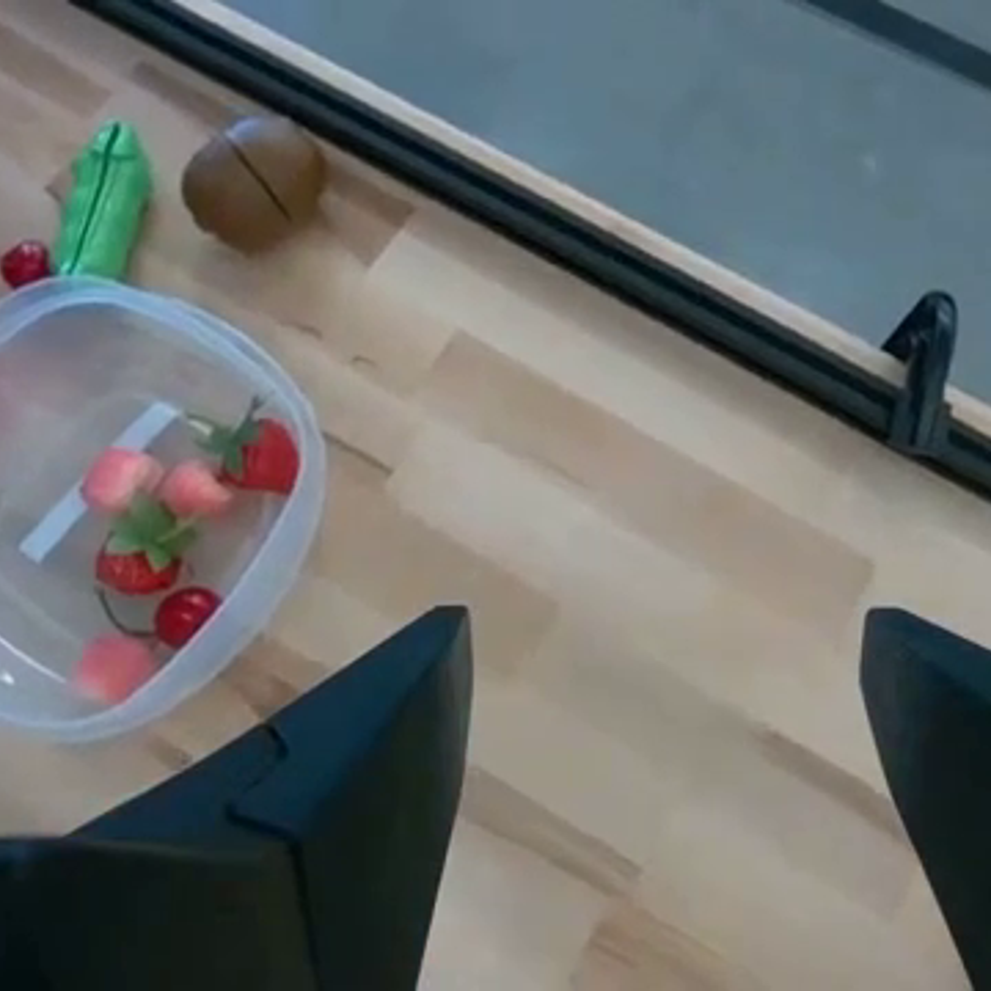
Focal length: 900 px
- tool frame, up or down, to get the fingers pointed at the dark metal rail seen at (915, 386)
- down
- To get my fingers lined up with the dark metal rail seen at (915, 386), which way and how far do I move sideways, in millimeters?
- 124 millimeters right
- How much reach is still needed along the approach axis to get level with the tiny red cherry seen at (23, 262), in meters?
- roughly 0.320 meters
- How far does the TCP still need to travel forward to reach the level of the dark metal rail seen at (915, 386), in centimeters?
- roughly 29.0 centimeters
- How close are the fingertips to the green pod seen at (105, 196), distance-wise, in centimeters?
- roughly 41.7 centimeters
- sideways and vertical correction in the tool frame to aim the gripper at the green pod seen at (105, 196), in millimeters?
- 243 millimeters left, 41 millimeters up
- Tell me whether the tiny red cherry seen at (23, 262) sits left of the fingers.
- yes
